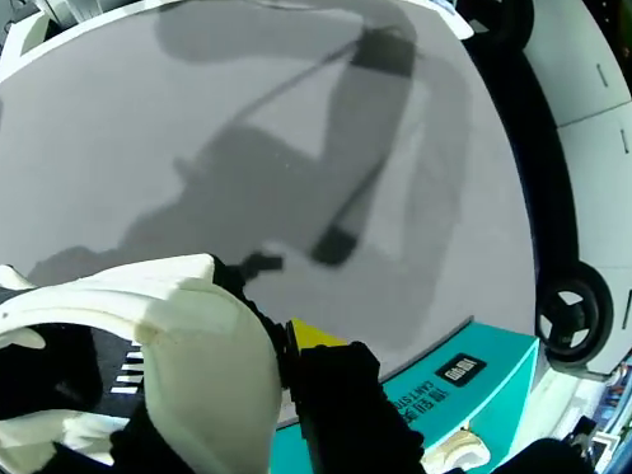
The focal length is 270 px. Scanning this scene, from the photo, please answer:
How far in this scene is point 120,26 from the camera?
0.717 feet

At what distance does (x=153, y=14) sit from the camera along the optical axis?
0.773 ft

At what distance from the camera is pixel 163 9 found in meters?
0.240

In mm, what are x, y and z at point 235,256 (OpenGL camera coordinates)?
(-83, -20, -270)

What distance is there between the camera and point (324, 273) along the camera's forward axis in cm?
30.2

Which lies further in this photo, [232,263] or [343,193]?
[343,193]

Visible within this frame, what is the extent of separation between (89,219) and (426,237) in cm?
42.1

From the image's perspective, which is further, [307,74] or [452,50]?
[452,50]

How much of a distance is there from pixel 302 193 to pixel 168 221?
14.8cm

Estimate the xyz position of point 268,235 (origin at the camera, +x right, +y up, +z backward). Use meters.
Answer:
(-0.050, 0.001, -0.282)

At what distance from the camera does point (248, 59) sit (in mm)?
280

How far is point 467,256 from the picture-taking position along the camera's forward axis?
382 mm

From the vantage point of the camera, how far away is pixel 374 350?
322mm

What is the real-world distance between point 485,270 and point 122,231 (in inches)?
20.82

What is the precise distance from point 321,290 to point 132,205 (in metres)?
0.227

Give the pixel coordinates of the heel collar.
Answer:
(134, 351)

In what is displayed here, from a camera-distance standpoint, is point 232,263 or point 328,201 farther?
point 328,201

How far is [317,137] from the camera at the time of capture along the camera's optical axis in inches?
11.99
